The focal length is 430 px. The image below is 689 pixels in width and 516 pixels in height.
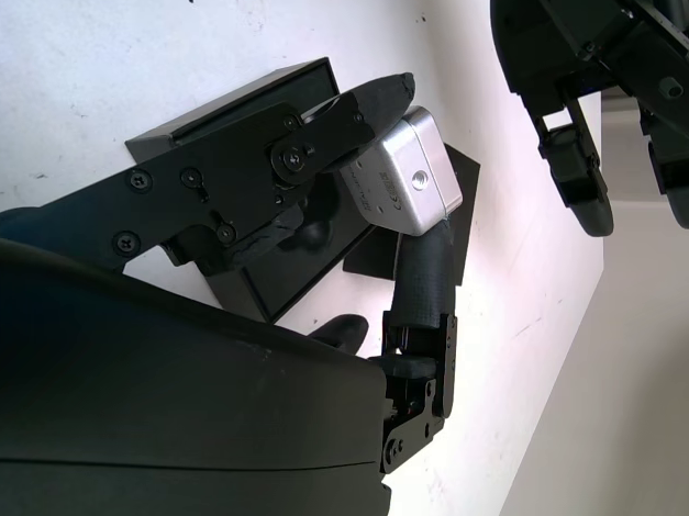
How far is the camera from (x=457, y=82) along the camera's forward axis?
0.350 meters

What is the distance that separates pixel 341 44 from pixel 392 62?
49 mm

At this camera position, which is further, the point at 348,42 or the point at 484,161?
the point at 484,161

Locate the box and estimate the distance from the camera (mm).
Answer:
[248, 102], 165 mm

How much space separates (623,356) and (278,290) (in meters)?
1.055

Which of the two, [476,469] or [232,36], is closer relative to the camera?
[232,36]

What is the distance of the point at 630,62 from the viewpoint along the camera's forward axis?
0.168 metres

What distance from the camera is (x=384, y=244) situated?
0.254 metres

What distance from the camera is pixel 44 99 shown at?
0.151 m

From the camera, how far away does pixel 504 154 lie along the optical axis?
438 mm

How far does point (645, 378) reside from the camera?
94.7 centimetres

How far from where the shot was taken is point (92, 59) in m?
0.160

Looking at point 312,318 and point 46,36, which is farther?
point 312,318

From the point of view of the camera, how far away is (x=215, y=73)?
0.644 feet

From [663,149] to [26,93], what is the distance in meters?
0.291

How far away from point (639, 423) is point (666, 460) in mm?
76

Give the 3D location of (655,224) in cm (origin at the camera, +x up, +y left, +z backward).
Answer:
(9.9, -91.8, -124.8)

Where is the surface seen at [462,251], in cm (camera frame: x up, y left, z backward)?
(0.4, -8.6, -31.7)
